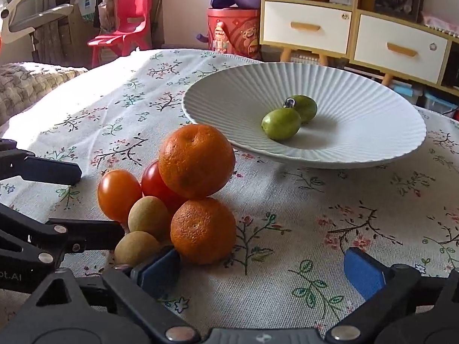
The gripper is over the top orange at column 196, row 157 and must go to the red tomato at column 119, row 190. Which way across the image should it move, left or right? left
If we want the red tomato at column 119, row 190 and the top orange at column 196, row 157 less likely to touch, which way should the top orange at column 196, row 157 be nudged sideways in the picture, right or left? right
